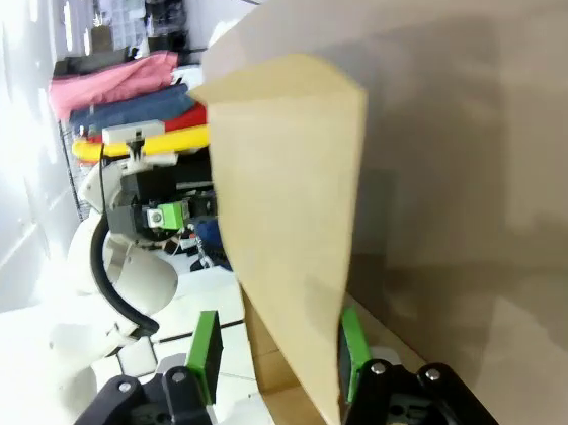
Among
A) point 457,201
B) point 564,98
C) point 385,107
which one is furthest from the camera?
point 385,107

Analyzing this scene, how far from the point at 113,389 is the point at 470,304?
175 millimetres

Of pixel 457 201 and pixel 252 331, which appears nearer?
pixel 457 201

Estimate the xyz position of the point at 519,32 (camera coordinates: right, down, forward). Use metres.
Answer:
(0.094, -0.072, 0.112)

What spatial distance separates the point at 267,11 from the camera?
0.348m

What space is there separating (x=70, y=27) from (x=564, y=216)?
783.7 centimetres

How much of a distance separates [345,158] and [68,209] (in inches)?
227.47

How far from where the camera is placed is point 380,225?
25.2 cm

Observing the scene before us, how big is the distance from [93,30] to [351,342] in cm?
750.6

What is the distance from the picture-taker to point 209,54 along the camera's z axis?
65.1 cm

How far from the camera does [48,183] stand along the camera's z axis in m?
4.181

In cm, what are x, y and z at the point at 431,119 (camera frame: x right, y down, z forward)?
(7.8, -4.9, 17.9)

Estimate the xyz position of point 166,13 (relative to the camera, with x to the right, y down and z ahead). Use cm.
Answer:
(-203.1, -351.5, 558.4)

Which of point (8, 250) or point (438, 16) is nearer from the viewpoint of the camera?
point (438, 16)

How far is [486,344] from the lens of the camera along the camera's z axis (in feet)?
0.553

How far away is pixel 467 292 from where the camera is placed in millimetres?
180

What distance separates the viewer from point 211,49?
0.629 m

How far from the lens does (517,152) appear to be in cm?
13.2

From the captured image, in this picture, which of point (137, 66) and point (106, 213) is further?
point (137, 66)

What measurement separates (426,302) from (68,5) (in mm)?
7944

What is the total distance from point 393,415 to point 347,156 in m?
0.087

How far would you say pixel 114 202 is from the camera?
421 millimetres

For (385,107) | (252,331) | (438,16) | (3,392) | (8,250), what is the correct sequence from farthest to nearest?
(8,250)
(3,392)
(252,331)
(385,107)
(438,16)
